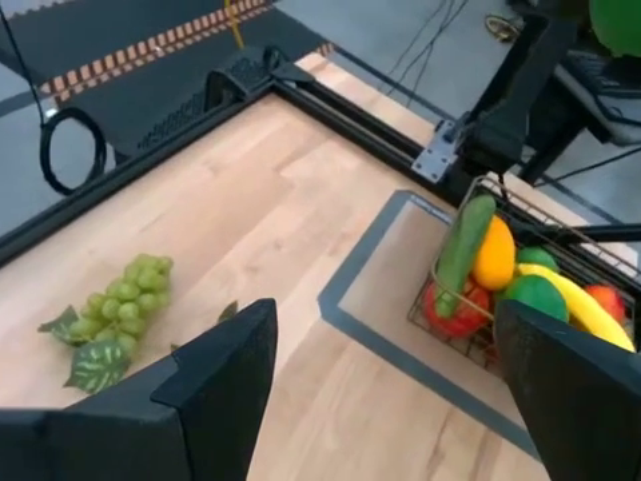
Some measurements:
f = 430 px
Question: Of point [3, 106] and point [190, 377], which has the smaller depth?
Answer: point [190, 377]

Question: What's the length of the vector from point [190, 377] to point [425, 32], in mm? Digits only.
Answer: 3353

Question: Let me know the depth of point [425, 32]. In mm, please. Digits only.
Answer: 2984

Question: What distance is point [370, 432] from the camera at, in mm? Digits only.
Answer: 459

